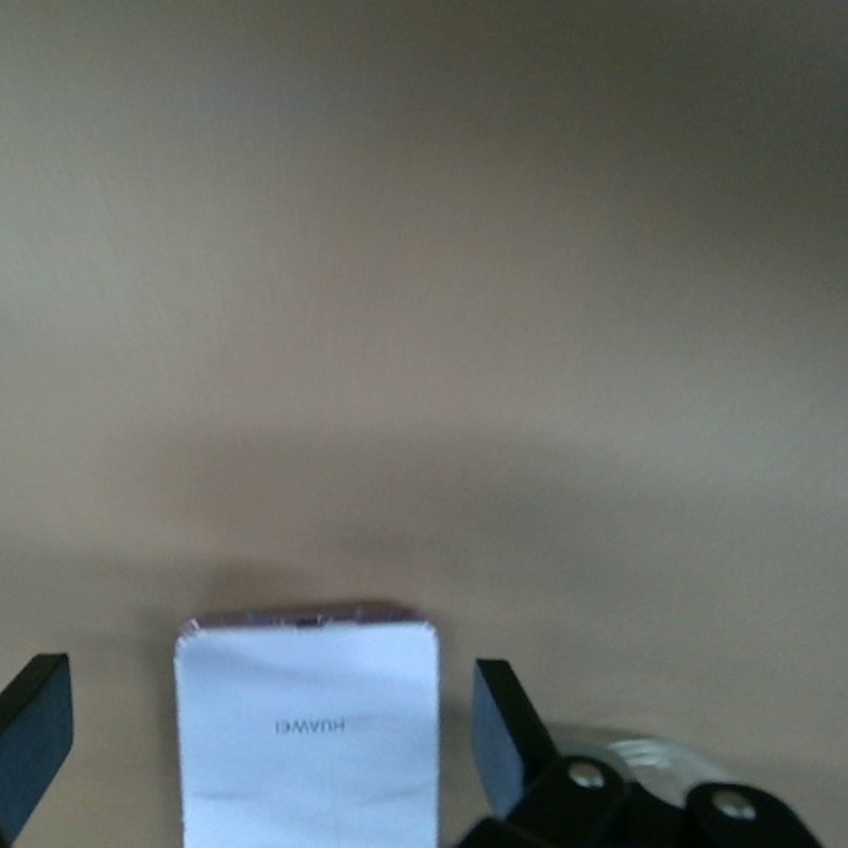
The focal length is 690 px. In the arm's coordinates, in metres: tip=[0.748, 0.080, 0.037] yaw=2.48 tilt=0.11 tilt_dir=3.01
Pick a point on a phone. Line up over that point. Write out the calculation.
Phone: at (304, 725)
Spot straight below the gripper: (275, 636)
Error right in the image ≈ 0.007 m
Error up in the image ≈ -0.026 m
Image right, in the arm's axes = (cos(yaw), sin(yaw)) = (cos(2.48), sin(2.48)) = (-0.789, 0.614)
Image up, in the arm's axes = (-sin(yaw), cos(yaw)) = (-0.614, -0.789)
Move = error right × image right + error up × image up = 0.007 × (-0.789, 0.614) + (-0.026) × (-0.614, -0.789) = (0.010, 0.025) m
Target = tip + move = (0.748, 0.080) + (0.010, 0.025) = (0.758, 0.105) m
Length of the move = √(0.010² + 0.025²) = 0.027 m
Lined up to begin with (within 0.02 m)? 0.027 ≥ 0.02, so no
